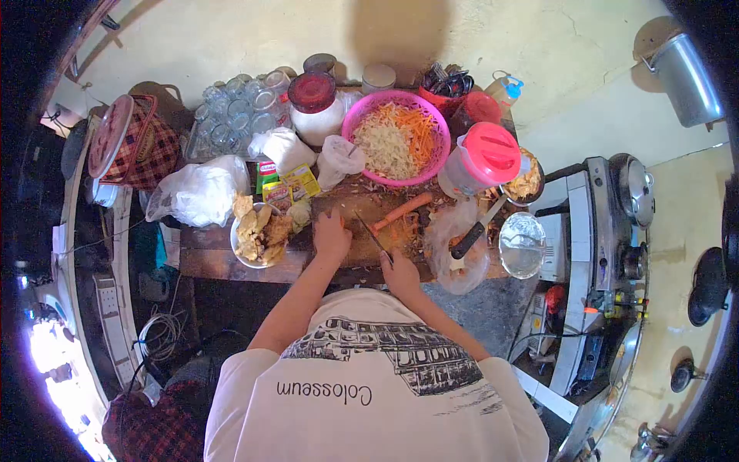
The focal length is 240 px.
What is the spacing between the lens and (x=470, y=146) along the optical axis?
15.62 inches

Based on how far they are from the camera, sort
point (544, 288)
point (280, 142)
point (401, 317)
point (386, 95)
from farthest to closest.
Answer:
point (544, 288)
point (386, 95)
point (280, 142)
point (401, 317)

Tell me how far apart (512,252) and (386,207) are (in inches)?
16.20

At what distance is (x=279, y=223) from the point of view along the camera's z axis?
0.50 meters

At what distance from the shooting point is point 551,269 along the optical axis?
126.8cm

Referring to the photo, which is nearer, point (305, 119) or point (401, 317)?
point (401, 317)

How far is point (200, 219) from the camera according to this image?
1.464ft

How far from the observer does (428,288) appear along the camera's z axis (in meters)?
1.30

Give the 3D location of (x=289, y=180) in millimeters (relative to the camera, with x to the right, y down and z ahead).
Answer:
(-226, -129, 557)

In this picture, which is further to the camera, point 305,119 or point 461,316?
point 461,316

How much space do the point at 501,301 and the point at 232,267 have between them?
149.7 cm

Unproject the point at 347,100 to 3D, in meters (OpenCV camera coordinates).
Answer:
(-0.078, -0.320, 0.511)

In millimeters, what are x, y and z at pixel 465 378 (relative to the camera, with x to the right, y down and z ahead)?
(94, 161, 212)

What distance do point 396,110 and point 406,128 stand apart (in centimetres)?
6.3

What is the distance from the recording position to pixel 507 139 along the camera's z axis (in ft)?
1.28

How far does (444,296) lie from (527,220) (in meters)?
0.85

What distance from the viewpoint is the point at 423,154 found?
59.0 cm

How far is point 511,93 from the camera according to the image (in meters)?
0.49

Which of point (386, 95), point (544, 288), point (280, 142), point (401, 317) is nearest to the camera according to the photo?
point (401, 317)

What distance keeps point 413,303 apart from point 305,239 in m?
0.31

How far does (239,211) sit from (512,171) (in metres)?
0.61

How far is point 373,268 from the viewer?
57.4 centimetres

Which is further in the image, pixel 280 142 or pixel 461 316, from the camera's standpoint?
pixel 461 316
